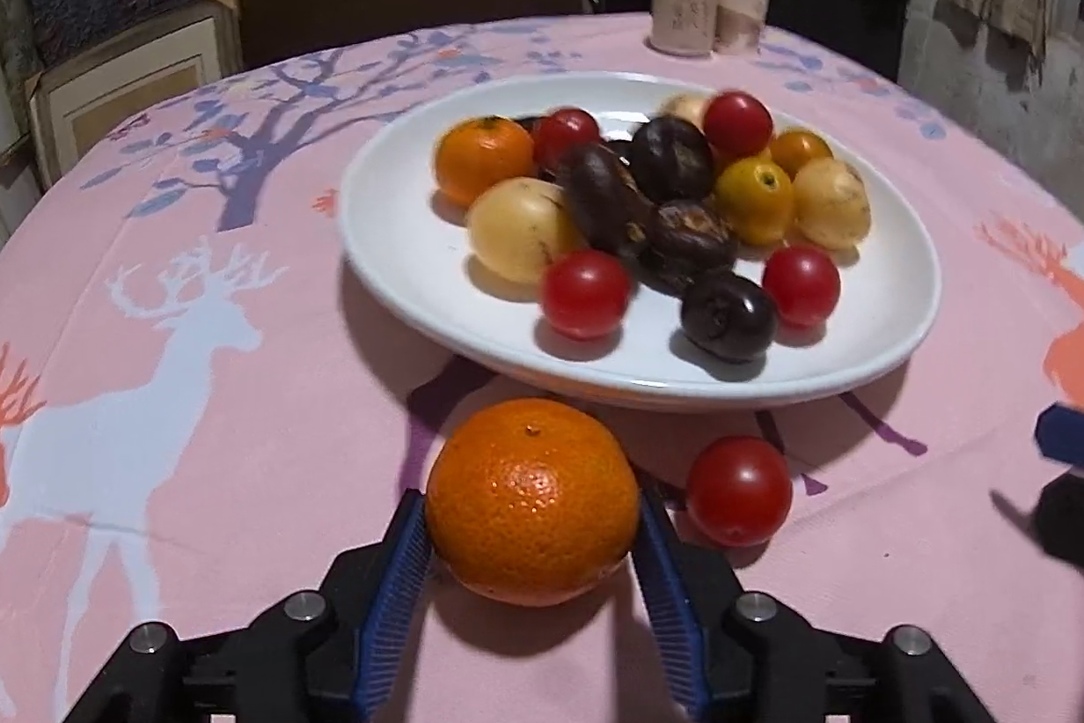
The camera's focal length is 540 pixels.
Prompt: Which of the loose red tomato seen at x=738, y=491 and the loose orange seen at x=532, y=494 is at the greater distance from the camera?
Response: the loose red tomato

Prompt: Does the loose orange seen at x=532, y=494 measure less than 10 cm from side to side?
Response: yes

